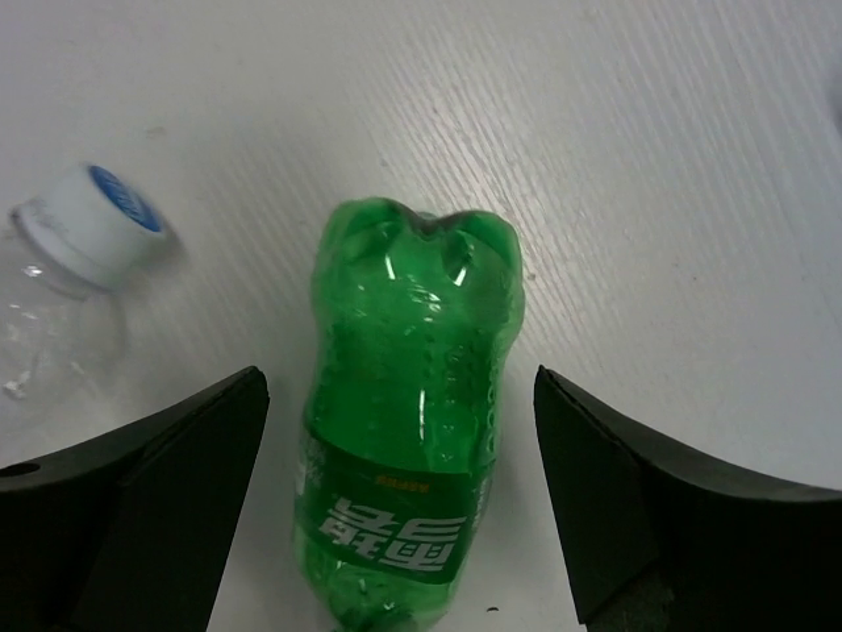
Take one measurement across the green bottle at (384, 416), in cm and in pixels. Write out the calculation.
Physical size ≈ 5.2 cm
Edge pixels: (306, 410), (496, 425)
Size in pixels = √((496 − 306)² + (425 − 410)²) = 191 px
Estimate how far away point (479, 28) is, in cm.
17.2
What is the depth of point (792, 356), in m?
0.189
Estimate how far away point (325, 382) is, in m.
0.137
